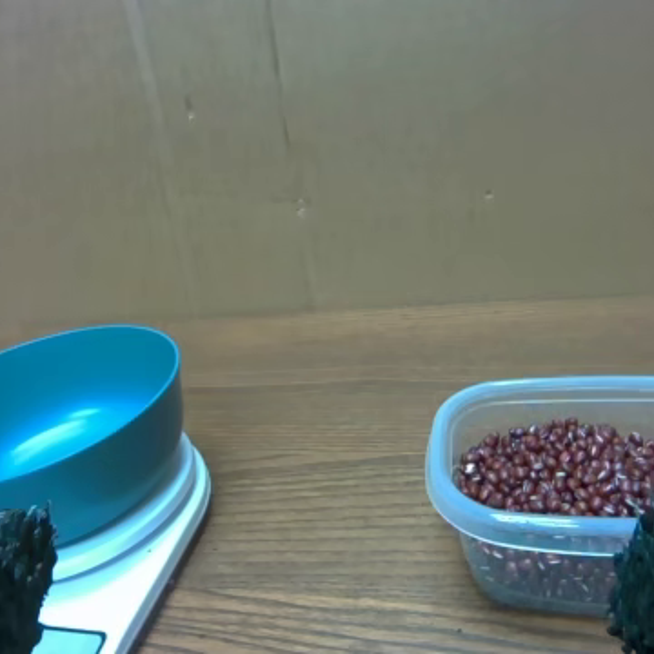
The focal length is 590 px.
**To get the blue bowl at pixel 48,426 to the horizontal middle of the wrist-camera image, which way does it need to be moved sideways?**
Right

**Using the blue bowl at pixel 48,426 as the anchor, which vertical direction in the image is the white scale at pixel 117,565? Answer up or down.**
Down

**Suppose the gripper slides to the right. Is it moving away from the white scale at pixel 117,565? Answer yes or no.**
Yes

